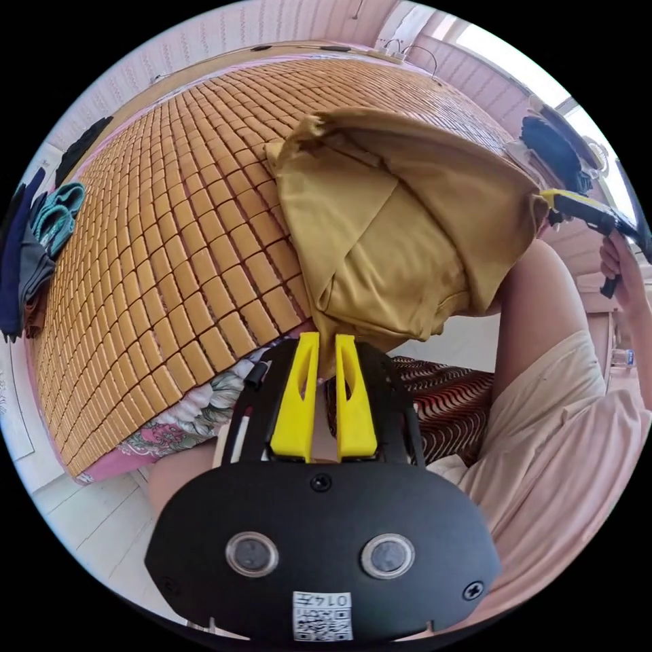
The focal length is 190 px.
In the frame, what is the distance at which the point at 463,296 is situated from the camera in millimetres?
309

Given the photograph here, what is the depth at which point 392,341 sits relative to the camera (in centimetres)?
28.0

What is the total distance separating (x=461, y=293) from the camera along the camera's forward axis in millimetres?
305

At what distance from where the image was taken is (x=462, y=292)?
305mm

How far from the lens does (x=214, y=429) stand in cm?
23.6

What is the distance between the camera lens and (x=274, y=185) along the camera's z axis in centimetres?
23.6
